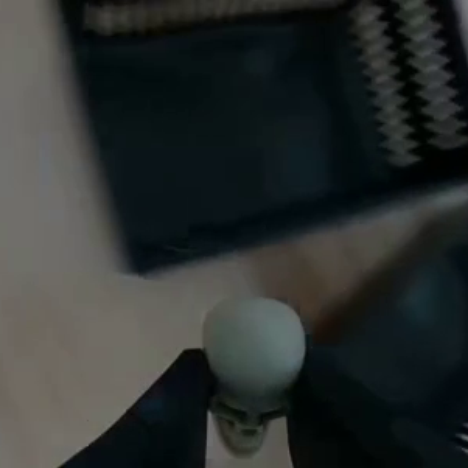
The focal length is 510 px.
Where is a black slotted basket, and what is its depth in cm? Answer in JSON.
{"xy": [283, 108], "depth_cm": 23.1}
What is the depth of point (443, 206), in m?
0.255
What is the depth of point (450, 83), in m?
0.206
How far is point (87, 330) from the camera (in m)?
0.205
